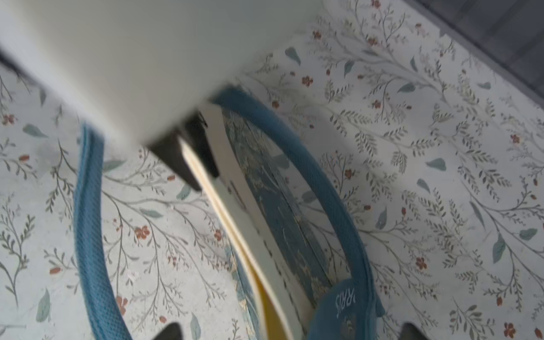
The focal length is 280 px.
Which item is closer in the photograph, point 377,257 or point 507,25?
point 377,257

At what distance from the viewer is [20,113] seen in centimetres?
37.6

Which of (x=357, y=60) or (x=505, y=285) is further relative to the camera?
(x=357, y=60)

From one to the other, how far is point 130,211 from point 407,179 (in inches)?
13.96

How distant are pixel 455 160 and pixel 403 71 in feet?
0.492

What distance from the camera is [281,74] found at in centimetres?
41.7

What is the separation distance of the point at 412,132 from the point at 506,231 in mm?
177

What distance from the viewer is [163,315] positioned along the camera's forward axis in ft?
1.029

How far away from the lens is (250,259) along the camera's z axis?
10.5 centimetres

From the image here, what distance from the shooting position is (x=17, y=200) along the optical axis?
34.4cm

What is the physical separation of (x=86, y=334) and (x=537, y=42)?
0.717 metres

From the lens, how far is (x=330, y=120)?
0.399m

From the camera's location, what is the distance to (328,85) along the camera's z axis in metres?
0.416

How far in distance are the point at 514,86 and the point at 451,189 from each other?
223 millimetres

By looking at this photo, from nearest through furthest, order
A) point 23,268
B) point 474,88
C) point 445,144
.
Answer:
point 23,268
point 445,144
point 474,88

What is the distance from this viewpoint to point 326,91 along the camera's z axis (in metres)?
0.413

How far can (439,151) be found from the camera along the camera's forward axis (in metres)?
0.394

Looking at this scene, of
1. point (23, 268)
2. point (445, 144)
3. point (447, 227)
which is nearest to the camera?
point (23, 268)

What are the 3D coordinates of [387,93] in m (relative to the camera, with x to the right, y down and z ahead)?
(0.176, -0.108, 0.419)

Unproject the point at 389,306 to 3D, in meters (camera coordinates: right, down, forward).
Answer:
(0.142, 0.153, 0.326)

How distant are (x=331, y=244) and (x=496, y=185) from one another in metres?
0.261

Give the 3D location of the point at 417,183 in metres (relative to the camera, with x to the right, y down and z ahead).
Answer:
(0.202, 0.018, 0.377)

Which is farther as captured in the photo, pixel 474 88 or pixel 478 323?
pixel 474 88
